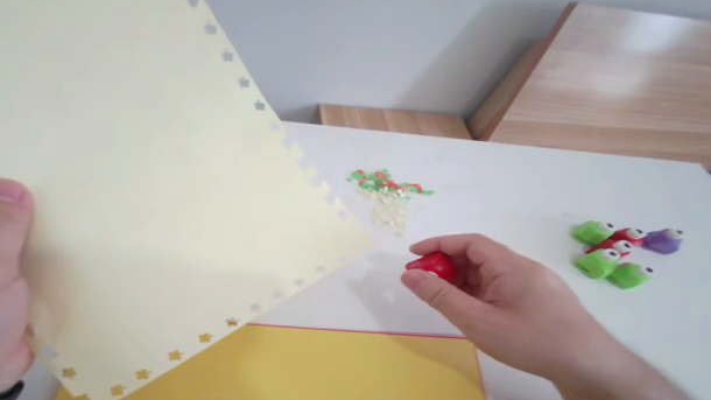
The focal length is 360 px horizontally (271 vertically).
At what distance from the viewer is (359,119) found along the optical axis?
3.299 feet

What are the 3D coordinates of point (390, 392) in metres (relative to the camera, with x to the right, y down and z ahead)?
(0.028, 0.183, 0.234)

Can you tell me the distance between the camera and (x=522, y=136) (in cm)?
102.3

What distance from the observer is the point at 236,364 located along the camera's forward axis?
223 mm

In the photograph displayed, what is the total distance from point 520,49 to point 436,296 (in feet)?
3.14

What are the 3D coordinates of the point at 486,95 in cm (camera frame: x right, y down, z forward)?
(31.4, -32.1, 107.3)

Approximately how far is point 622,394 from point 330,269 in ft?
0.59

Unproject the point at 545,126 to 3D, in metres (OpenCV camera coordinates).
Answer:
(0.442, -0.209, 1.023)

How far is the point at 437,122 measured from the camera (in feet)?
3.57

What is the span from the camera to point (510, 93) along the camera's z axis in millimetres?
962

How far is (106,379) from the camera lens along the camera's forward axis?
0.14 metres

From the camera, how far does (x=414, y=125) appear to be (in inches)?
41.39

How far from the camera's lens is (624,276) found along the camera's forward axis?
38.2 cm

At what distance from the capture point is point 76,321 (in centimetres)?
15.2

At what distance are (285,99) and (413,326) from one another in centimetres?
88.7
